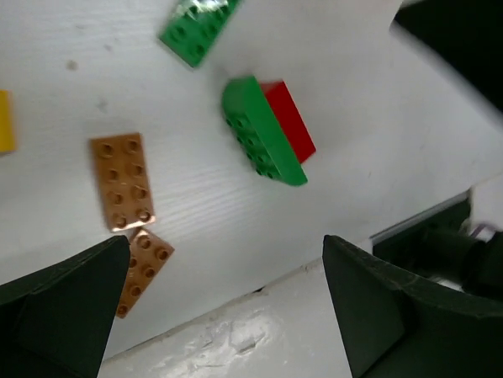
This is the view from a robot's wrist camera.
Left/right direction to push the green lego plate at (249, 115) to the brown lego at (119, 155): left.
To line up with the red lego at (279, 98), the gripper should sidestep right.
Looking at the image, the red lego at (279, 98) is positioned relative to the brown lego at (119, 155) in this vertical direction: up.
